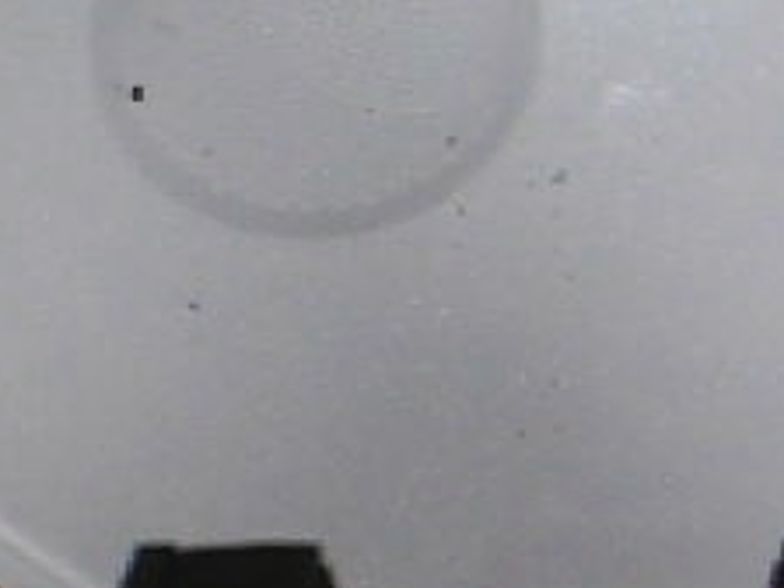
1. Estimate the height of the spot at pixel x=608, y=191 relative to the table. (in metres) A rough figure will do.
0.00 metres
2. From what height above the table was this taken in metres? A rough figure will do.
0.32 metres
